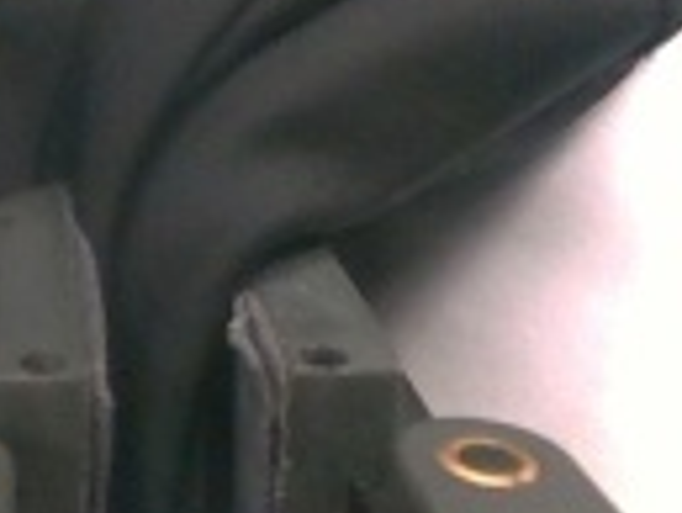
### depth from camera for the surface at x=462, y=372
About 17.5 cm.

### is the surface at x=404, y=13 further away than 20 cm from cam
No.

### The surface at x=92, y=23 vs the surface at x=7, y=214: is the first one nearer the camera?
No.

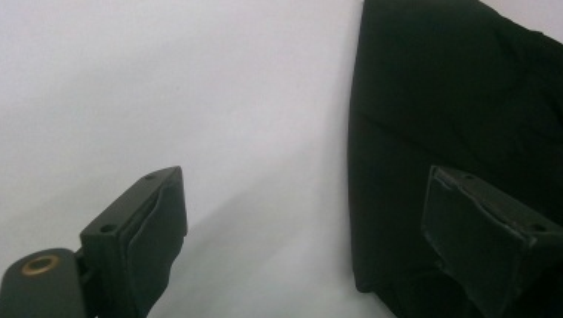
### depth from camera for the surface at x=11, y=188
About 12.0 cm.

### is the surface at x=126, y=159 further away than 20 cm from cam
No.

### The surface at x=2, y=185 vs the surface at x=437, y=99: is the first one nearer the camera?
Yes.

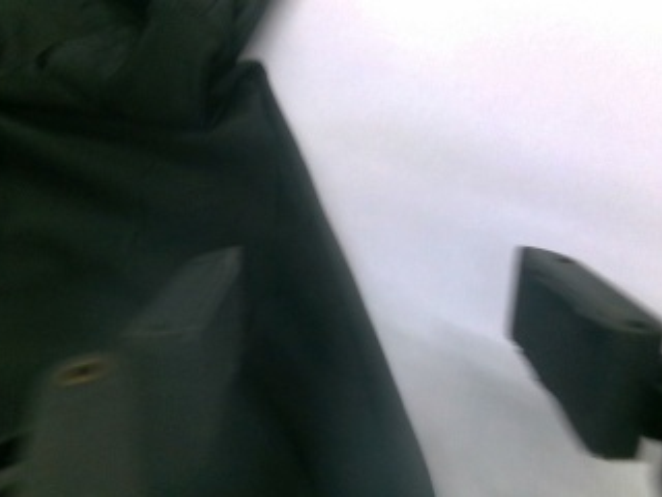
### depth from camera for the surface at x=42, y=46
About 20.0 cm.

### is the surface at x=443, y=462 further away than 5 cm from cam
Yes.

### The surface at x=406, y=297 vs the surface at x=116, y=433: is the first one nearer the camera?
No.

